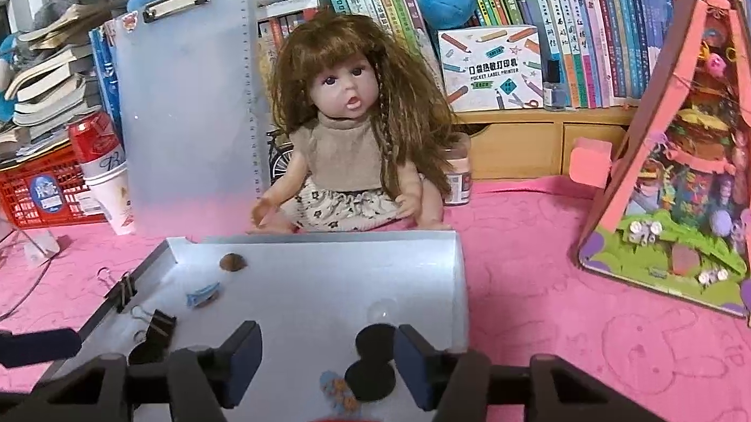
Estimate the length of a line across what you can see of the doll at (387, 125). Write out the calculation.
Real span ≈ 18.9 cm
Endpoints: (274, 120), (451, 129)
Span in the image = sqrt((451 - 274)^2 + (129 - 120)^2) = 177 px
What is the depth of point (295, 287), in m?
0.349
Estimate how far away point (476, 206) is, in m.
0.428
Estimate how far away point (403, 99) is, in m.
0.375
